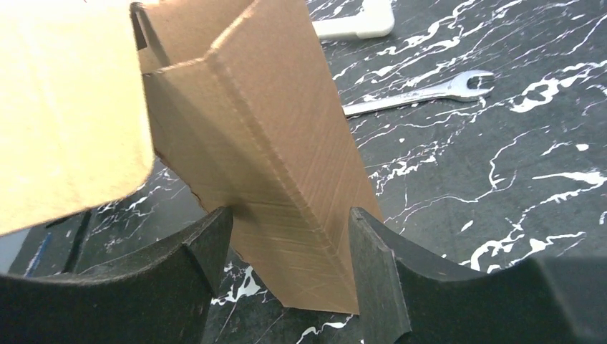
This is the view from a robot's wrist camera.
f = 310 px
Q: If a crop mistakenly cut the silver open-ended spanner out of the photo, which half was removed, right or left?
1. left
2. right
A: 2.
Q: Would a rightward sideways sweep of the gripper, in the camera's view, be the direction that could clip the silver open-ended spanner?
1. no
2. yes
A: 2.
